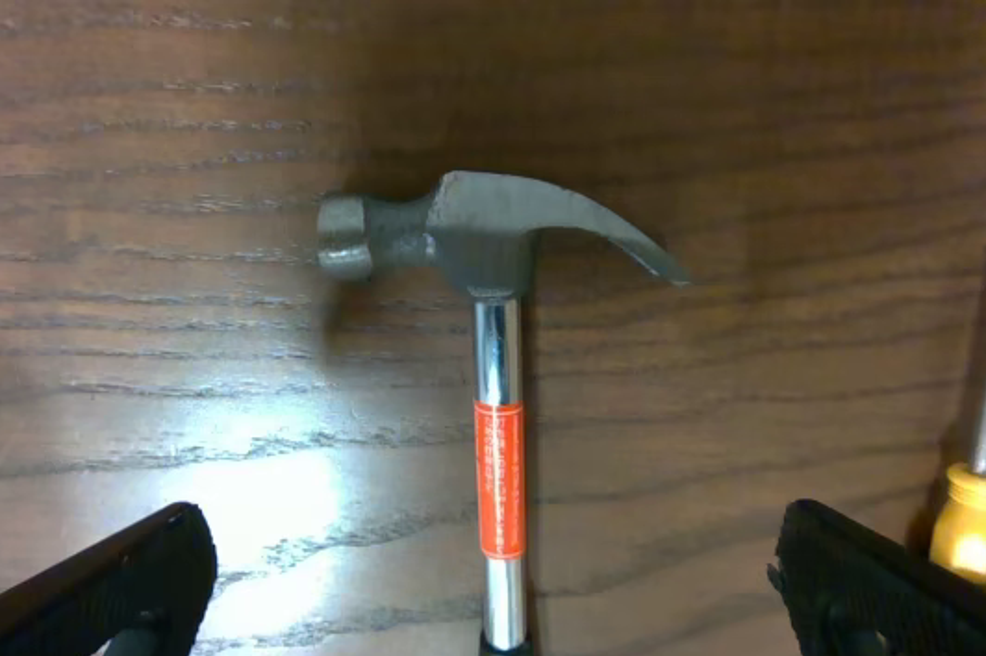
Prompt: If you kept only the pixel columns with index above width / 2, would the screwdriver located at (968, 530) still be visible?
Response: Yes.

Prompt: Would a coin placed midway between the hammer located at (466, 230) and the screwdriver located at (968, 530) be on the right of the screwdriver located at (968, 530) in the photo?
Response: No.

